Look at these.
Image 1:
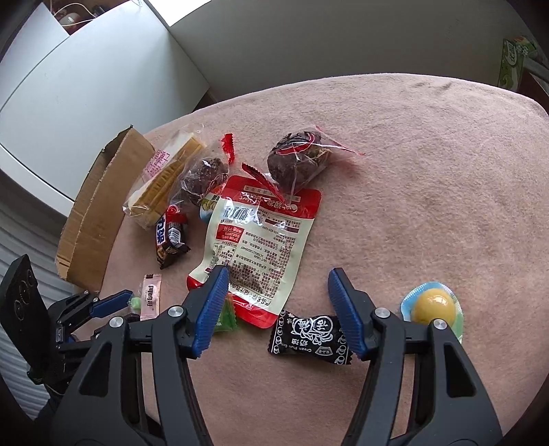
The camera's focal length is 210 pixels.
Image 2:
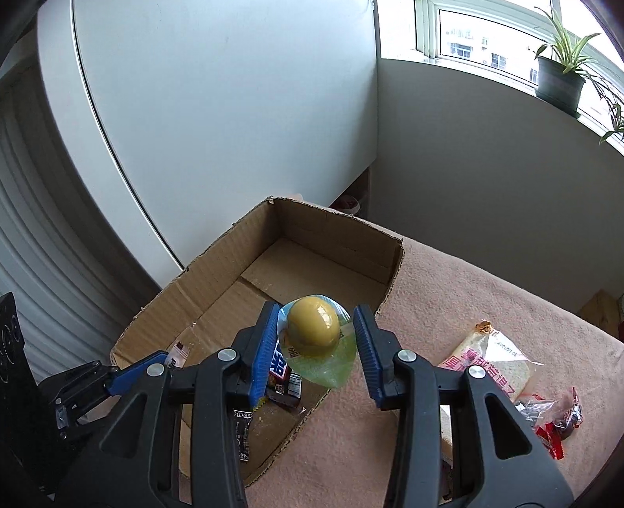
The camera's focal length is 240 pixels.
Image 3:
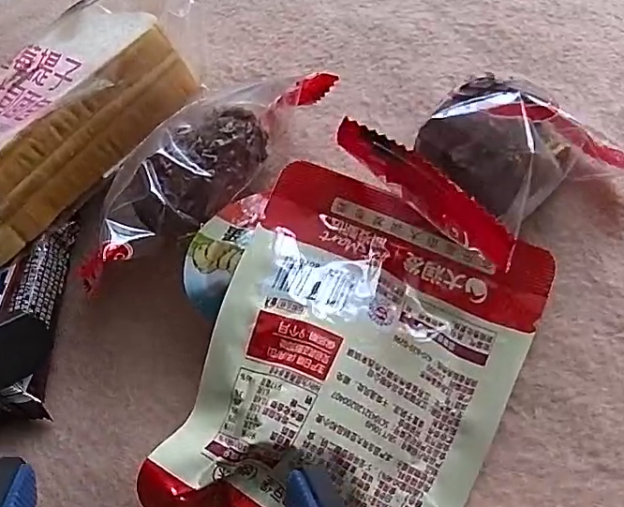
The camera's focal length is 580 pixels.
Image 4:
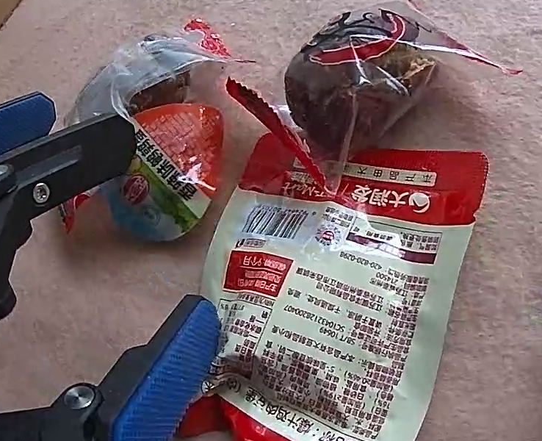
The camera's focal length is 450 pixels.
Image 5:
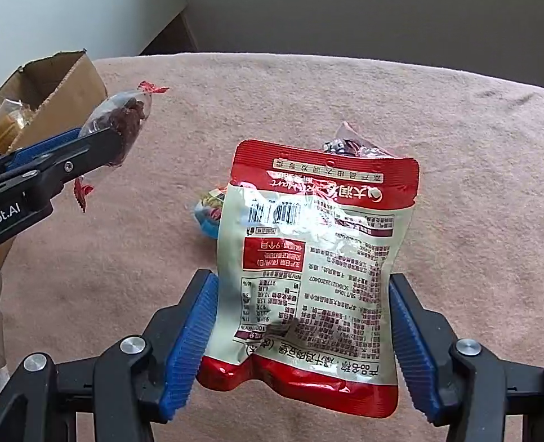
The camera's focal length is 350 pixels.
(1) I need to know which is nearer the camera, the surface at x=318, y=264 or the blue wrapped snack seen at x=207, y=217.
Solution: surface at x=318, y=264
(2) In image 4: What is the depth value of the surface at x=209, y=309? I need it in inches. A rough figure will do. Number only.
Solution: 5
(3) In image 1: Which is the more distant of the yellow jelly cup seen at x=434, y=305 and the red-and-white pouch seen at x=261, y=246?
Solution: red-and-white pouch
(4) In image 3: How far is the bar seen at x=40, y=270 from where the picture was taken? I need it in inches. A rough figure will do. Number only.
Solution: 6
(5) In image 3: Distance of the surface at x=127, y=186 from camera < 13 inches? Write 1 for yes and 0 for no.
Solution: 1
